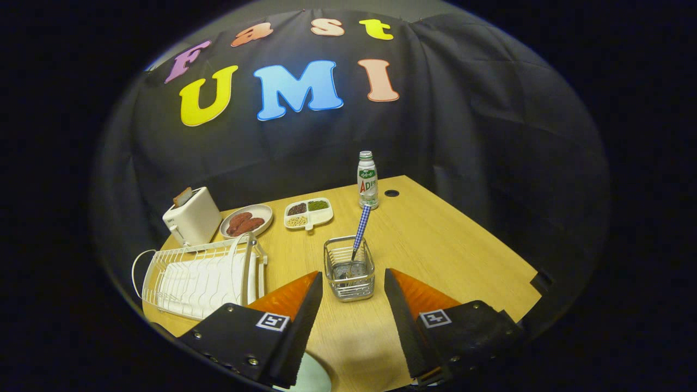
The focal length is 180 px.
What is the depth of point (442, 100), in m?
0.656
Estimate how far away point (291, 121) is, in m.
0.587
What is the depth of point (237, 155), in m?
0.566
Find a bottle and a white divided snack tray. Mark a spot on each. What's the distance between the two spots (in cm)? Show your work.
Bottle: at (366, 165), depth ≈ 47.0 cm
White divided snack tray: at (318, 216), depth ≈ 51.0 cm
Gap across the image ≈ 21.4 cm
Depth gap = 51.0 − 47.0 = 4.0 cm
Total distance = √(gap across the image² + depth gap²) = √(21.4² + 4.0²) = 21.8 cm
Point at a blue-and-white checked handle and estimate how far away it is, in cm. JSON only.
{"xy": [366, 207], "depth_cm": 28.3}
